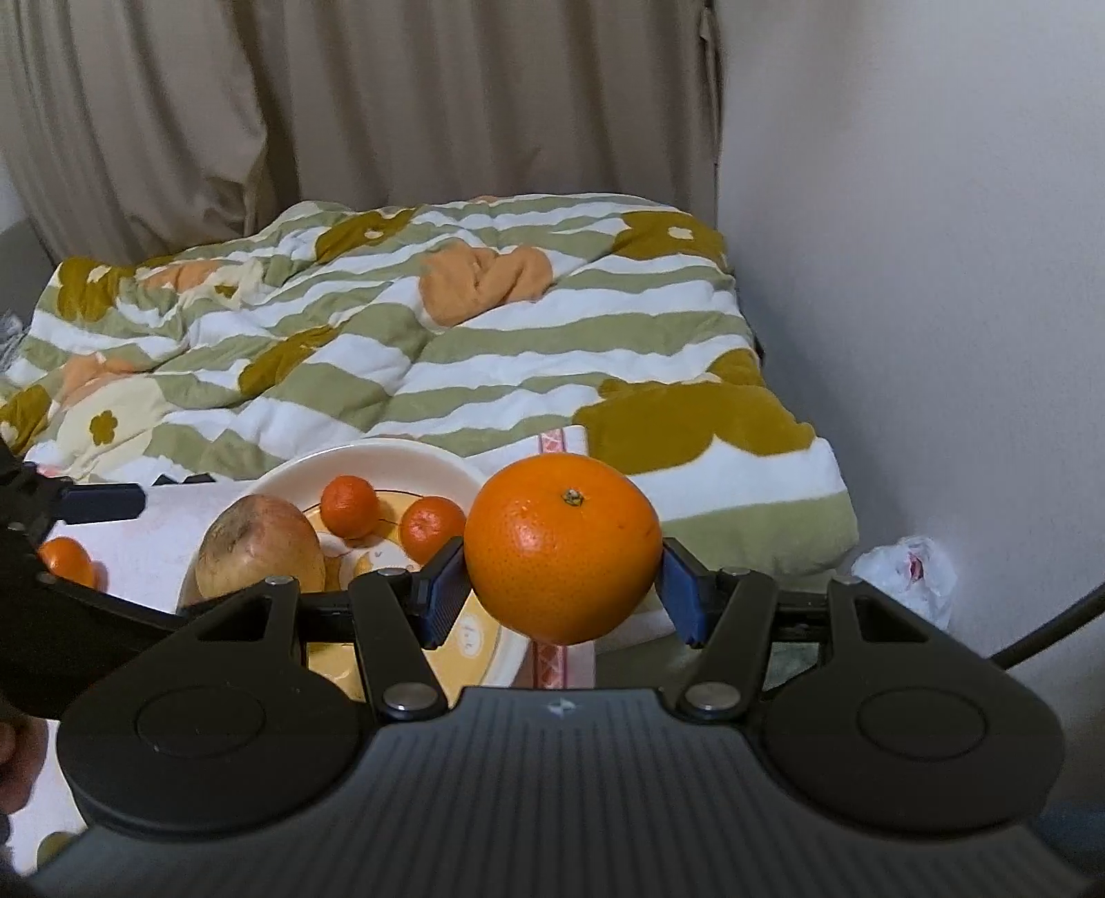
Tell me how wide the big orange at (561, 541) is.
Maybe 4.9 centimeters.

I'm trying to figure out if the plate or the big orange at (561, 541) is closer to the camera. Which?
Looks like the big orange.

Distance between the big orange at (561, 541) and the plate at (481, 653) please
I get 14.3 centimeters.

